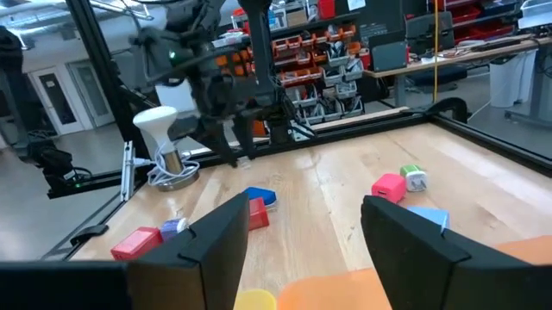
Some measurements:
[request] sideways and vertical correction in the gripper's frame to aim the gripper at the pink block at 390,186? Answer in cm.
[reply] 14.2 centimeters right, 11.5 centimeters down.
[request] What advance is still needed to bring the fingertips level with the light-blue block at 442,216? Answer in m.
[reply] 0.168 meters.
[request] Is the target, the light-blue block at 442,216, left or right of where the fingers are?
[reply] Right.
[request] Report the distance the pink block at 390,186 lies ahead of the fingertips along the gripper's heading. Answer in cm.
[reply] 24.7 centimeters.
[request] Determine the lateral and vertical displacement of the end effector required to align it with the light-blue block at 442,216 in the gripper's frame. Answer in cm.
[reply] 17.0 centimeters right, 11.3 centimeters down.
